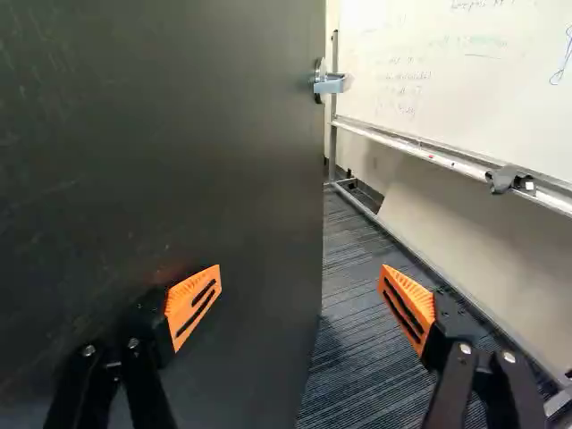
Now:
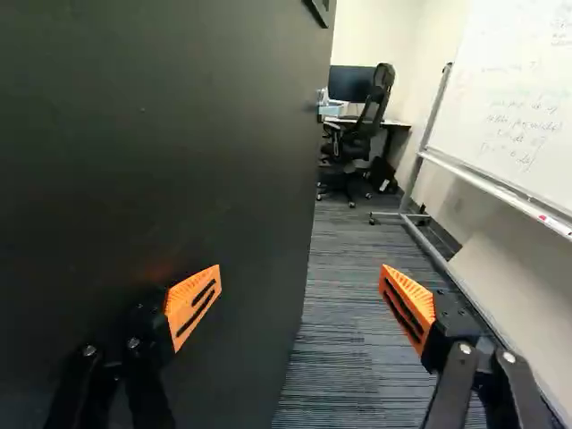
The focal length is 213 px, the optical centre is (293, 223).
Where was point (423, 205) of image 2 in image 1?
[348, 169]
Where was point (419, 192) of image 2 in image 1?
[342, 158]
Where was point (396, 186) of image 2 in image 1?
[324, 158]
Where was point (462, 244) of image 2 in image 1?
[384, 195]
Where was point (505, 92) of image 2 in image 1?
[384, 51]
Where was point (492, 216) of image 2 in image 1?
[400, 165]
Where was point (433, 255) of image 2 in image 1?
[367, 213]
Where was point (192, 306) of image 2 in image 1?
on the gripper
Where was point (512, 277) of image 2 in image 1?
[424, 212]
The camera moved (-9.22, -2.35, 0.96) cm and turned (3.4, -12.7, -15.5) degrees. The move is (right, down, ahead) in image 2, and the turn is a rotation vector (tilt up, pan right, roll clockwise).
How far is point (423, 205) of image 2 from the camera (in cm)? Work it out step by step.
Same point in image 1: (348, 169)
Lens distortion: small
With the camera's turn undone = (348, 169) rotated by (-3.4, 12.7, 15.5) degrees = (413, 202)
Shift in x = 413 − 423 = -10 px
Pixels from centre = 413 − 293 = 120 px
Depth = (focal length × move right − pixels from centre × move ahead) / shift = (213 × (-9.22) − 120 × 0.96) / (-10) = (-1963.86 − 115.2) / (-10) = -2079.06 / (-10) = 207.9 cm
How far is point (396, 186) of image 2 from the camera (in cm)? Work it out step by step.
Same point in image 1: (324, 158)
Lens distortion: small
With the camera's turn undone = (324, 158) rotated by (-3.4, 12.7, 15.5) degrees = (389, 185)
Shift in x = 389 − 396 = -7 px, too small to triangulate
Depth by eye ≈ 263.1 cm
